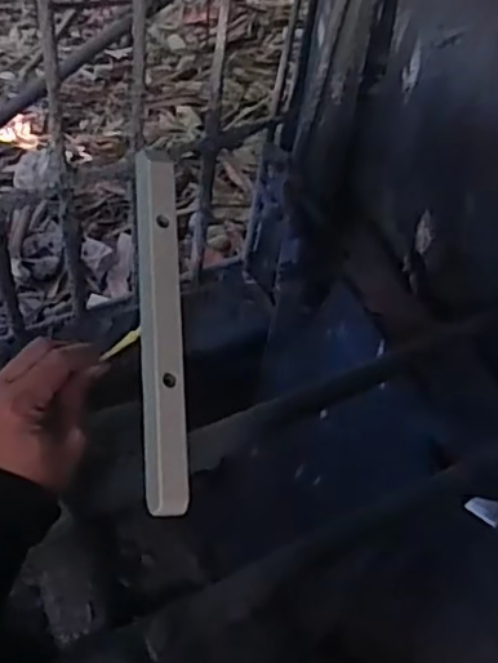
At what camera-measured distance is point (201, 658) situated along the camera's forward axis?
62.3cm

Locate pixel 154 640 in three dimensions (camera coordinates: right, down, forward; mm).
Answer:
(-79, 255, 605)

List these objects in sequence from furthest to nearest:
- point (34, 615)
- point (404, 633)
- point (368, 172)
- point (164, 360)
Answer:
1. point (404, 633)
2. point (368, 172)
3. point (34, 615)
4. point (164, 360)

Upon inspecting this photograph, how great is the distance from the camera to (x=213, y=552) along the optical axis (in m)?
1.387

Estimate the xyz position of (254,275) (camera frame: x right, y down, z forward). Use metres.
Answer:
(0.006, -0.100, 1.343)

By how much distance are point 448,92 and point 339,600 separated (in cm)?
91.0

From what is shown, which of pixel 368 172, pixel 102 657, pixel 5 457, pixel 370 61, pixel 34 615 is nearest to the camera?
pixel 5 457

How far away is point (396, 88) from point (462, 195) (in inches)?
5.73

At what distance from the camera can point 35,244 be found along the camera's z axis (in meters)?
2.270

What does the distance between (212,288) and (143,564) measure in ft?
2.187

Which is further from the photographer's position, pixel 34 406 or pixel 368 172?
pixel 368 172

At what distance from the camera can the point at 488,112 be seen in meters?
0.795

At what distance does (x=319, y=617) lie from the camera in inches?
53.62

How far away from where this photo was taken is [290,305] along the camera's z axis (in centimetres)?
122.5

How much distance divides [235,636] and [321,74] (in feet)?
2.043

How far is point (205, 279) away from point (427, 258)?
0.446 metres

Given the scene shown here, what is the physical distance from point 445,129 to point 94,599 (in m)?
0.624

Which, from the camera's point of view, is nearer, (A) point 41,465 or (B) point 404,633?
(A) point 41,465

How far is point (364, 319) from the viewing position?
110.3 centimetres

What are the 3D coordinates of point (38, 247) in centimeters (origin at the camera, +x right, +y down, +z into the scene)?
(-66.4, -26.4, 227.1)

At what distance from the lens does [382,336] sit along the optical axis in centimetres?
108.4

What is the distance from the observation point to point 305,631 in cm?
135.9

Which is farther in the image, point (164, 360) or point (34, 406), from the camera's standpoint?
point (34, 406)
